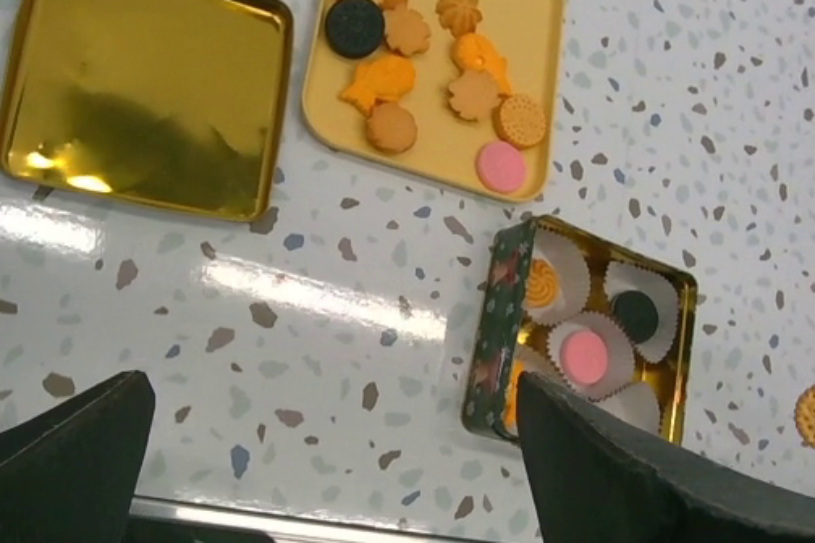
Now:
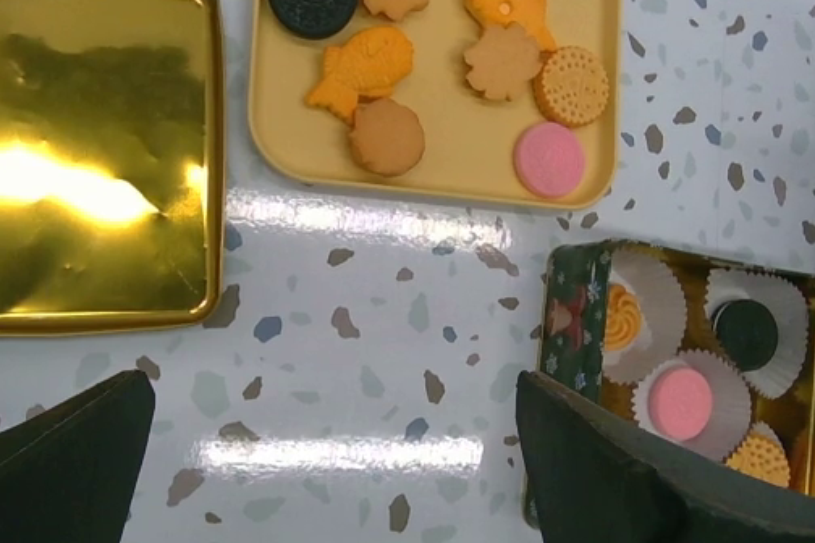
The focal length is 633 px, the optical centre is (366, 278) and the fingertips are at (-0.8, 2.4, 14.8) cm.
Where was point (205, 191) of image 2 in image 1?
[266, 141]
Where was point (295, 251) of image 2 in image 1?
[319, 193]
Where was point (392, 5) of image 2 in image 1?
[404, 45]
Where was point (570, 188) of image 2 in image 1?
[513, 188]
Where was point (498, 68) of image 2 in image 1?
[471, 98]
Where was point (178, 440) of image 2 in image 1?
[221, 305]
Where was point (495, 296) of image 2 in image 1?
[455, 254]
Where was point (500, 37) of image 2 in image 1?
[474, 78]
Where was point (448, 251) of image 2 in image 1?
[425, 216]
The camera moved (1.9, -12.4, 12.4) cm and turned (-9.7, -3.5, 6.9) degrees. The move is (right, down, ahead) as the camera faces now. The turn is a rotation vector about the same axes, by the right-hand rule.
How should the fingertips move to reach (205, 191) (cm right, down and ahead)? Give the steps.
In image 1: (266, 141)
Lens distortion: small
Corrected for the turn = (266, 141) rotated by (9.7, 3.5, -6.9) degrees = (278, 37)
Shift in y = 37 - 191 = -154 px
Pixels from centre = 37 - 278 = -241 px
Depth = (focal length × move down - pixels from centre × move ahead) / shift = (633 × (-12.4) - (-241) × 12.4) / (-154) = (-7849.2 - (-2988.4)) / (-154) = -4860.8 / (-154) = 31.6 cm
Right of the camera = (x - centre x) × depth / focal length = (205 - 366) × 31.6 / 633 = -8.0 cm
Down from the camera = (y - centre y) × depth / focal length = (191 - 278) × 31.6 / 633 = -4.3 cm
From the fingertips = (right, down, depth) - fingertips = (-8.0, -4.3, 31.6) - (-0.8, 2.4, 14.8) = (-7.2, -6.7, 16.8) cm
If I closed now, would that point be between the fingertips? no
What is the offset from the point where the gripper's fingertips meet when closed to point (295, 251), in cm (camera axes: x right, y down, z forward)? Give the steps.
In image 1: (319, 193)
Lens distortion: small
Corrected for the turn = (319, 193) rotated by (9.7, 3.5, -6.9) degrees = (340, 85)
Shift in y = 85 - 251 = -166 px
Pixels from centre = 85 - 278 = -193 px
Depth = (focal length × move down - pixels from centre × move ahead) / shift = (633 × (-12.4) - (-193) × 12.4) / (-166) = (-7849.2 - (-2393.2)) / (-166) = -5456 / (-166) = 32.9 cm
Right of the camera = (x - centre x) × depth / focal length = (295 - 366) × 32.9 / 633 = -3.7 cm
Down from the camera = (y - centre y) × depth / focal length = (251 - 278) × 32.9 / 633 = -1.4 cm
From the fingertips = (right, down, depth) - fingertips = (-3.7, -1.4, 32.9) - (-0.8, 2.4, 14.8) = (-2.9, -3.8, 18.1) cm
If I closed now, would that point be between the fingertips? no
